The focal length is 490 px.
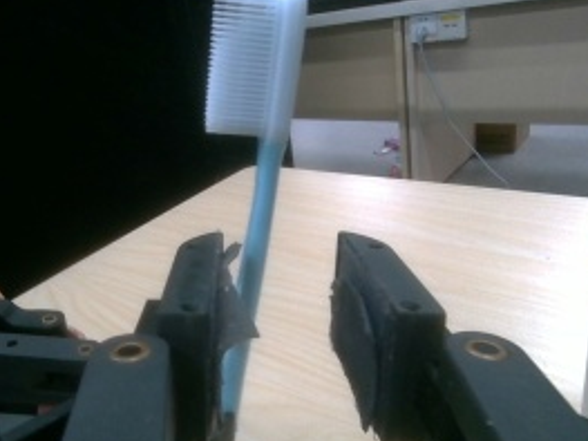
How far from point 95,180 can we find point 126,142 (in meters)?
0.149

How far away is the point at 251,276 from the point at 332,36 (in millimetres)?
1783

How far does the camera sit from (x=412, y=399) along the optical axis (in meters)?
0.077

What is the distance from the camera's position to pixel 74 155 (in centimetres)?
125.0

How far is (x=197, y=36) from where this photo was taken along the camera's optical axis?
1404 mm

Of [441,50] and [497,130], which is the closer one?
[441,50]

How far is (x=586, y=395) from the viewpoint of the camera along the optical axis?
0.219 meters

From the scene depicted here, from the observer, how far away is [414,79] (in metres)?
1.654

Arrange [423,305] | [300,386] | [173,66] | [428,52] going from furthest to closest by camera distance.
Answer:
[428,52]
[173,66]
[300,386]
[423,305]

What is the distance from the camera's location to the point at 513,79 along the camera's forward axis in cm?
149.3

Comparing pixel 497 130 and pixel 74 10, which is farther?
pixel 497 130

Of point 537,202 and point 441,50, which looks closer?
point 537,202

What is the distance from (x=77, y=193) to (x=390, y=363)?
4.417ft

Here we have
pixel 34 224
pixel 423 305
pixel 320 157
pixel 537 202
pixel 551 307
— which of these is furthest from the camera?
pixel 320 157

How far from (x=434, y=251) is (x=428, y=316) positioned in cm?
35.4

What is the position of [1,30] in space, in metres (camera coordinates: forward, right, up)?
(1.058, -0.673, 0.439)

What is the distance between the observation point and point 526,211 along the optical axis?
45.1cm

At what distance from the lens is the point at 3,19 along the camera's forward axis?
1058 millimetres

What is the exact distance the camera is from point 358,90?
5.871 ft

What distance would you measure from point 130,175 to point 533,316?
126.2cm

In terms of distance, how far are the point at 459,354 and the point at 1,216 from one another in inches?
50.52

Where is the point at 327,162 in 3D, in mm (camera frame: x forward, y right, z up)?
(2463, 158, 286)

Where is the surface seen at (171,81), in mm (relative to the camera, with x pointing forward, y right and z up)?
(1464, -377, 423)
